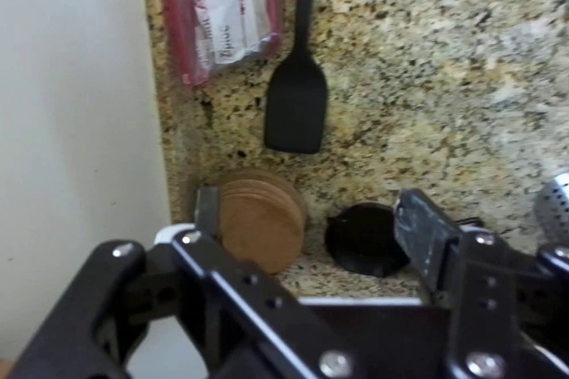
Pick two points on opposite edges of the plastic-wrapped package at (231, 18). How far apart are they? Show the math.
Real size ≈ 16.6 cm
Edges: (167, 29), (280, 11)
Apparent size = √((280 - 167)² + (29 - 11)²) = 114 px
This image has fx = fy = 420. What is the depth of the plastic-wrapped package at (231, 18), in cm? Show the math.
Distance = focal length · real size / apparent size = 420 · 16.6 / 114 = 61.2 cm
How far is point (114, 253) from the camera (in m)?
0.110
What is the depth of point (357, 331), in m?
0.087
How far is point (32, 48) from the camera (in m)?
0.384
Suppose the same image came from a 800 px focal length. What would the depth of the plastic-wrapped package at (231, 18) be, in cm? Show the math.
Distance = focal length · real size / apparent size = 800 · 16.6 / 114 = 116.5 cm
